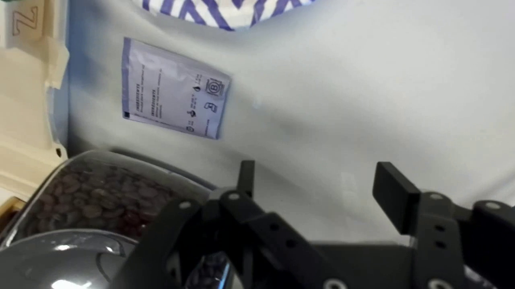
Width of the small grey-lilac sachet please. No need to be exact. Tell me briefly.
Somewhere near 79 mm.
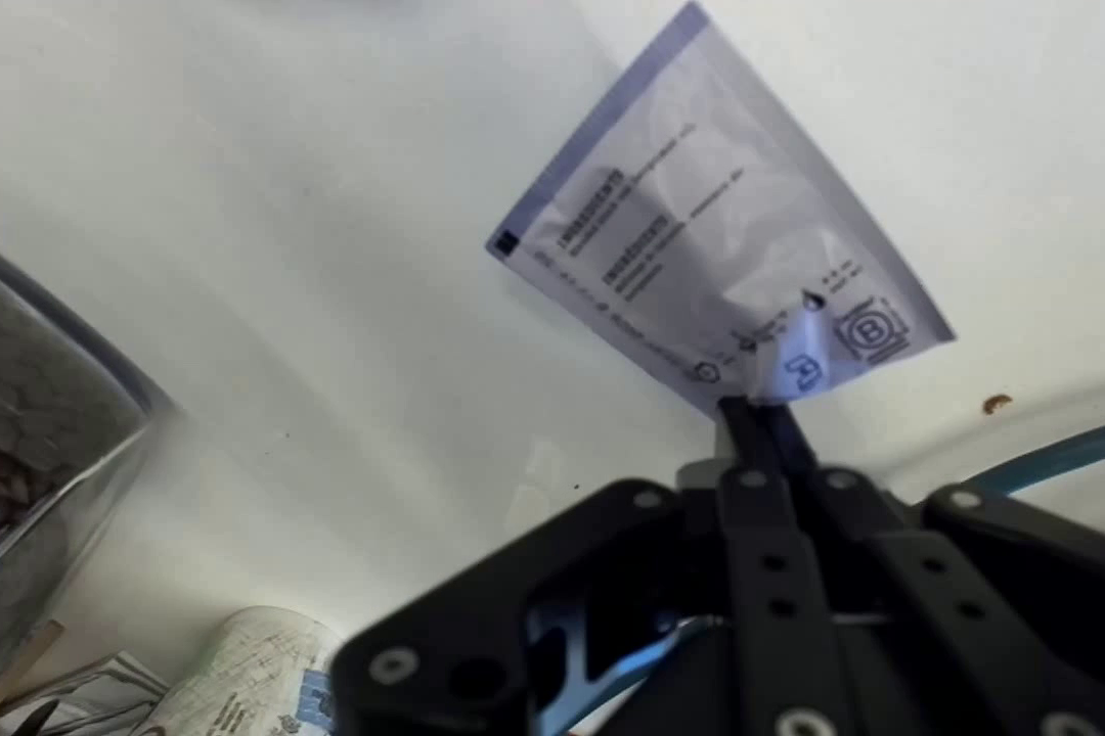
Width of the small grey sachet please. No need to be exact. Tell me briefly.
Somewhere near 74 mm.
